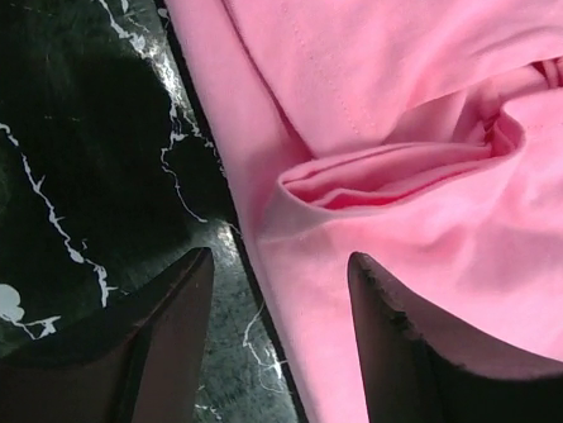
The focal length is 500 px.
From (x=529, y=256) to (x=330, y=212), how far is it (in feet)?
0.364

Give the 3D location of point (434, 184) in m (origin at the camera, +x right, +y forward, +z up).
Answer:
(0.049, 0.158, 0.009)

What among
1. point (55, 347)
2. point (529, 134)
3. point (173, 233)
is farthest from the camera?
point (529, 134)

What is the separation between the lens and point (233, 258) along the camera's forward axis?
6.65 inches

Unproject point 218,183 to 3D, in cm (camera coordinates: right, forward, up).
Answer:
(-2.0, 15.7, 0.9)

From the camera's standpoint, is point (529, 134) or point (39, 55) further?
point (529, 134)

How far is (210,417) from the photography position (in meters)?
0.189

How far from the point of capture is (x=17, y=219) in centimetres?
13.5

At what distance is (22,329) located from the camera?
5.77 inches

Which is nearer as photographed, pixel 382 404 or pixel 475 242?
pixel 382 404

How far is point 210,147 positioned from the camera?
0.152 meters

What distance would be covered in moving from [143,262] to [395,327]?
3.60 inches

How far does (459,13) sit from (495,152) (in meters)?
0.049

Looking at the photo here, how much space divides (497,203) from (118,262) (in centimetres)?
14.6

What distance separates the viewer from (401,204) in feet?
0.500

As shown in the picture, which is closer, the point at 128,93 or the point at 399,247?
the point at 128,93

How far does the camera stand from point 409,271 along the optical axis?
6.99 inches

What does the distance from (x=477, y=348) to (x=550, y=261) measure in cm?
15.3

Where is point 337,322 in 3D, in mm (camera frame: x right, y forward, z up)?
(20, 179, -40)

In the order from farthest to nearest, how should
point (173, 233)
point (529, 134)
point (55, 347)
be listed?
1. point (529, 134)
2. point (173, 233)
3. point (55, 347)

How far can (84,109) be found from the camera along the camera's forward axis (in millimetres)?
132

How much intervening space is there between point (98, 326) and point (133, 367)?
13 millimetres

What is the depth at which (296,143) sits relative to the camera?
0.152 m
